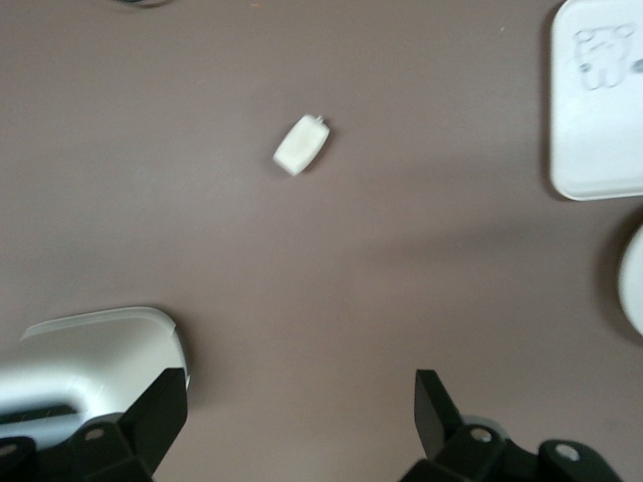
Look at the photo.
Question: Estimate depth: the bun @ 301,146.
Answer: 428 mm

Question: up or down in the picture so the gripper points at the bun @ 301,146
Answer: up

